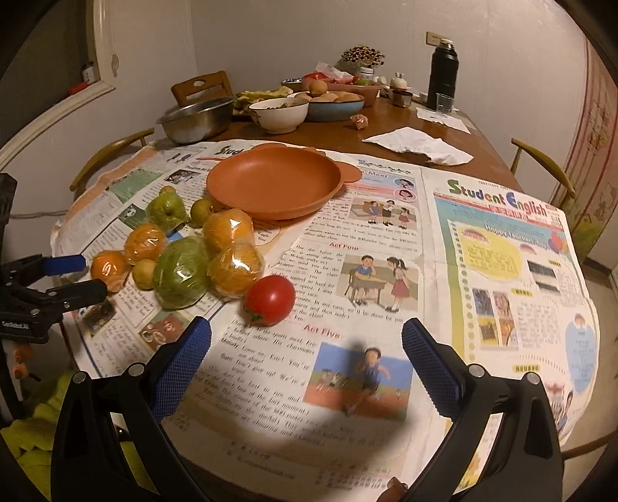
Q1. To pick up the red tomato, how wide is it across (cm)? Round it.
A1. approx. 3 cm

Q2. Which is farther from the spot the photo was taken from, the steel bowl or the empty orange plate?
A2. the steel bowl

Q3. How much distance lies between the black flask at (442, 75) and the steel bowl at (197, 120), point to point (cm)? Round it.
A3. approx. 79 cm

